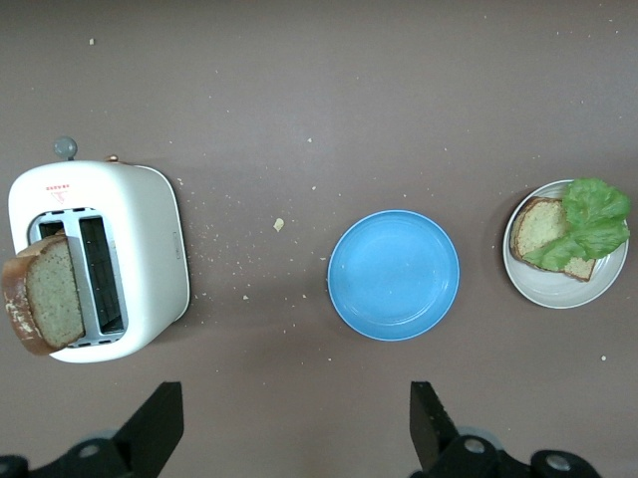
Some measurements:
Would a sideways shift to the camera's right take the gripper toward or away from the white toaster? Away from.
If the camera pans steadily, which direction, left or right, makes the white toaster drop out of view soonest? Right.
